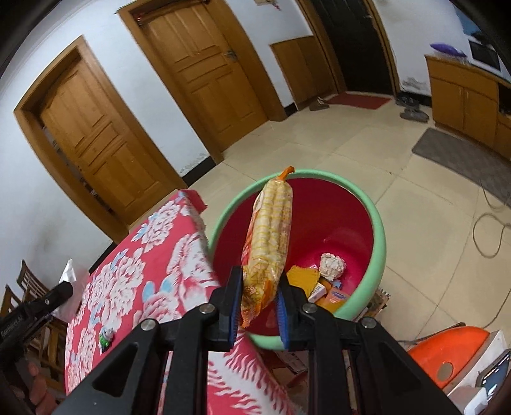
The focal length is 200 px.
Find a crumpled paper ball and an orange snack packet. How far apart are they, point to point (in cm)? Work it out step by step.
Crumpled paper ball: pixel (332, 265), depth ~ 36.6 cm
Orange snack packet: pixel (268, 243), depth ~ 10.9 cm
Gap in the image plane ~ 16.4 cm
Depth gap = 36.6 - 10.9 = 25.7 cm
Distance = sqrt(gap in the image plane**2 + depth gap**2) = sqrt(16.4**2 + 25.7**2) = 30.5 cm
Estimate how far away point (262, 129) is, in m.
2.035
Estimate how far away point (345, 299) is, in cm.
31.9
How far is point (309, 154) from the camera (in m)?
1.313
